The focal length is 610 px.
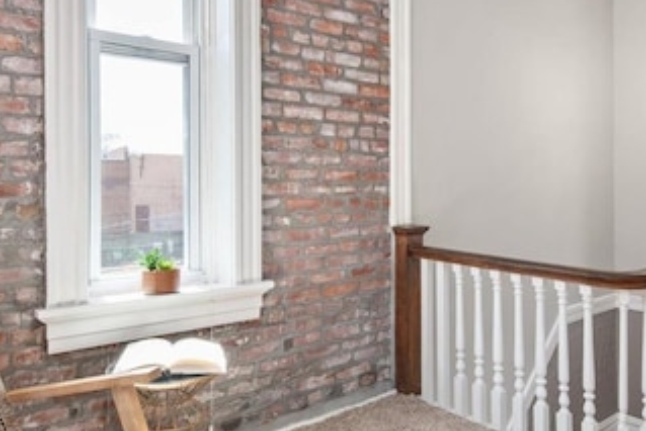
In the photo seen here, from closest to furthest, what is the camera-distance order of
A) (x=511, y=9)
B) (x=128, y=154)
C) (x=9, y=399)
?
1. (x=9, y=399)
2. (x=128, y=154)
3. (x=511, y=9)

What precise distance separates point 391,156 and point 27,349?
181 cm

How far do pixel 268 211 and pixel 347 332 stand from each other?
2.44ft

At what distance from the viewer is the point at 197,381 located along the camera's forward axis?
2.00m

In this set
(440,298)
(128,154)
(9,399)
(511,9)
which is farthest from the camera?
(511,9)

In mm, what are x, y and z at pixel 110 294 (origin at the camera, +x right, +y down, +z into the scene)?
(-780, 285, 2285)

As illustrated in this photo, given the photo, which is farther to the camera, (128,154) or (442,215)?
(442,215)

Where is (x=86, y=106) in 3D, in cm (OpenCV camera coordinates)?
(-81, -38, 208)

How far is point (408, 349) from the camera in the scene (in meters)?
3.07

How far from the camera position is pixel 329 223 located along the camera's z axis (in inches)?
112

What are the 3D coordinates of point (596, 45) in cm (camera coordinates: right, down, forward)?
(201, -125, 443)

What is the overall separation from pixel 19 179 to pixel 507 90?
2811mm

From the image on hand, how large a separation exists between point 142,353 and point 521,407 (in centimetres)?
165

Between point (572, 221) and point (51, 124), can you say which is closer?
point (51, 124)

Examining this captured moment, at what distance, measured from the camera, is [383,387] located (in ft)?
10.2

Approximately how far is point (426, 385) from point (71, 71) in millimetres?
2136

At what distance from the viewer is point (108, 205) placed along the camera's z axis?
230 cm

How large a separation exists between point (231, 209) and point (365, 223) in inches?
30.0

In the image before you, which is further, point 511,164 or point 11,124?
point 511,164

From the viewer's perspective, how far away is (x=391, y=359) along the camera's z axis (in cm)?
315

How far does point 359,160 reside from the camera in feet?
9.62

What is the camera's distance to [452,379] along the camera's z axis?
3080mm

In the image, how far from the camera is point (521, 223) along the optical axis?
3.86m
